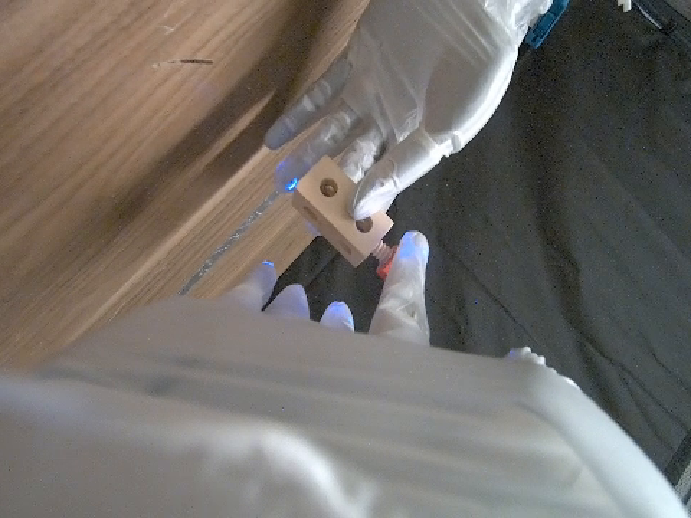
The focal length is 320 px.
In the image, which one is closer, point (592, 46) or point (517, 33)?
point (517, 33)

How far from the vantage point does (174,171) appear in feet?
0.803

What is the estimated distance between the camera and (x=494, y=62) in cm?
18.2

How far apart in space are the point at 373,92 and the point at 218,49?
0.107m

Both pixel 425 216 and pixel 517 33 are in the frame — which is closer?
pixel 517 33

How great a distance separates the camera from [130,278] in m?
0.285

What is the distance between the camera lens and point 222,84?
0.739 feet

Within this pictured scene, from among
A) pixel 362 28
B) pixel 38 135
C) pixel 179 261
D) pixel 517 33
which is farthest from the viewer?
pixel 179 261

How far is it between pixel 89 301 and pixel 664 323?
95.9 cm

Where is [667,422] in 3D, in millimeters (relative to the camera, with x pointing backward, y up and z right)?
(-601, -302, 644)

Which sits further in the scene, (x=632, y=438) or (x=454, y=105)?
(x=632, y=438)

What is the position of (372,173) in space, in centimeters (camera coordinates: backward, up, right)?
(-20.9, 5.1, 1.8)

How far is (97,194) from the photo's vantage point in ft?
0.684

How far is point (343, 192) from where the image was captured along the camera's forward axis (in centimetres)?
22.3

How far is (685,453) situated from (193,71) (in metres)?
0.971

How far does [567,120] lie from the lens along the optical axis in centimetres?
73.2

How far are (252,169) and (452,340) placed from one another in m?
0.486

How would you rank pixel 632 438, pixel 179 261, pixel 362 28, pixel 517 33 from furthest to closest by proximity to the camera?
1. pixel 632 438
2. pixel 179 261
3. pixel 362 28
4. pixel 517 33

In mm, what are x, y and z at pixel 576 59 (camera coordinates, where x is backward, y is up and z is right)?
(-766, 446, 562)

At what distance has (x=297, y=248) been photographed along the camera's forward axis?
0.603 metres

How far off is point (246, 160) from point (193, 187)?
55 mm

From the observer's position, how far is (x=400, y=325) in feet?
0.378

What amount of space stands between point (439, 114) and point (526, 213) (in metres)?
0.583
